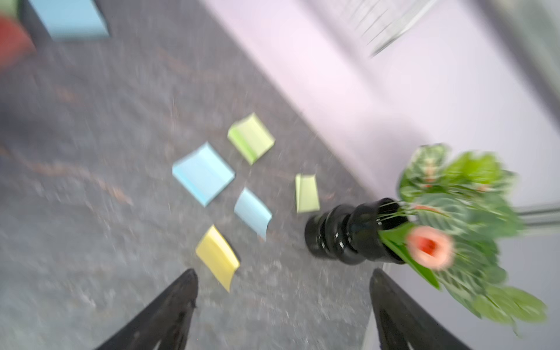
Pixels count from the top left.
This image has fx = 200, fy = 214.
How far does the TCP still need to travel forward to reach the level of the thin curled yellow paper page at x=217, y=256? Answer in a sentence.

Looking down the gripper's axis, the fingertips are behind the thin curled yellow paper page at x=217, y=256 by 173 mm.

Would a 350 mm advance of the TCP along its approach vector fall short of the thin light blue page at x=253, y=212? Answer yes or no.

No.

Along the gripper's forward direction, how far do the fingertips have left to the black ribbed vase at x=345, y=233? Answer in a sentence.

In the gripper's forward direction, the gap from the tips to the black ribbed vase at x=345, y=233 measures 201 mm.

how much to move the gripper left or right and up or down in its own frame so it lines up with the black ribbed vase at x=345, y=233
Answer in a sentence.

The alignment correction needed for the black ribbed vase at x=345, y=233 in the gripper's frame is 111 mm to the right and 158 mm down.

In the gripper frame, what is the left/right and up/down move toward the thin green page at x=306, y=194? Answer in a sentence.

The alignment correction needed for the thin green page at x=306, y=194 in gripper coordinates is 57 mm to the right and 169 mm down.

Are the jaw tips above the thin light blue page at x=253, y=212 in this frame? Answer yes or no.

No.

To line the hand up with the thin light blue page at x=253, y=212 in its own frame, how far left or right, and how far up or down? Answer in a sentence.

The alignment correction needed for the thin light blue page at x=253, y=212 in the gripper's own frame is 58 mm to the left and 155 mm down.

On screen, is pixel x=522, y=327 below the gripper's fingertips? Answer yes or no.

Yes.

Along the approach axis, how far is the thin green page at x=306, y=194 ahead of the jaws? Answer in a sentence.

To be level with the thin green page at x=306, y=194, the gripper must still advance 334 mm.

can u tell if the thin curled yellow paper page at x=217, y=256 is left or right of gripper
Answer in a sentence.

To bring the tool in line with the thin curled yellow paper page at x=217, y=256, nudge it left.

